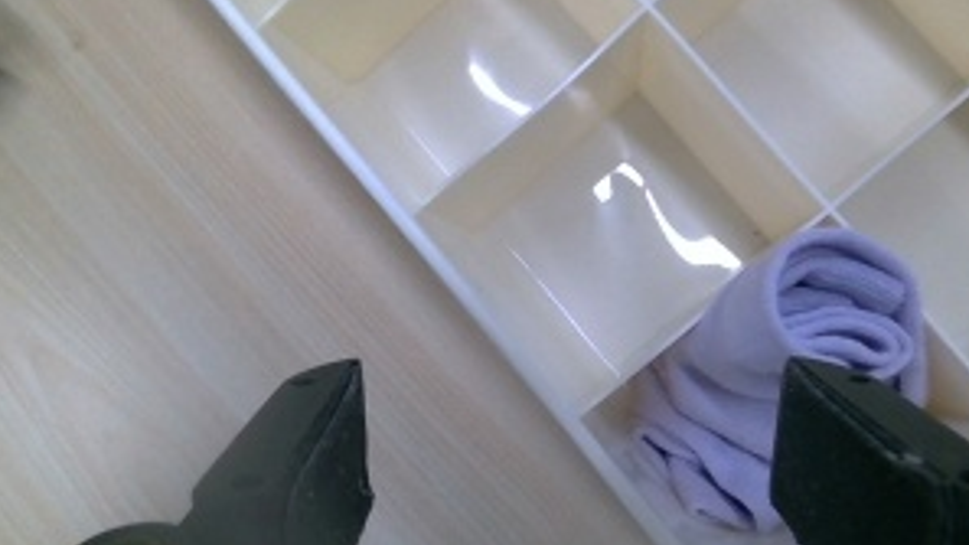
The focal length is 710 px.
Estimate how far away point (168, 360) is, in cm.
21.8
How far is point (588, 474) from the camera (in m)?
0.200
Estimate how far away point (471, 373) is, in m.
0.204
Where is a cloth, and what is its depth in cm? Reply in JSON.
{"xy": [823, 305], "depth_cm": 13.4}
